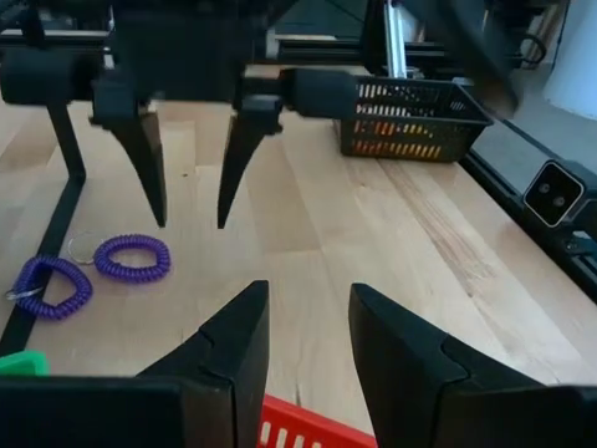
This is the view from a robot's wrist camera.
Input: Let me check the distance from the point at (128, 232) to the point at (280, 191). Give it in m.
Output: Around 0.138 meters.
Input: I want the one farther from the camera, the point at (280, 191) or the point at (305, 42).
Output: The point at (305, 42).
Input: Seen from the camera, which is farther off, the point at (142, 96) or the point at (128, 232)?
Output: The point at (128, 232).
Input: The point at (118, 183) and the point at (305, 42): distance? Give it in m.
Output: Around 0.460 meters.
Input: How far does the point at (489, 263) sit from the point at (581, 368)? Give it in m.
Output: Around 0.092 meters.
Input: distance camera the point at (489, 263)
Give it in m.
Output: Around 0.324 meters.
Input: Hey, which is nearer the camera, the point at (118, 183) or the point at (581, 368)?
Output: The point at (581, 368).
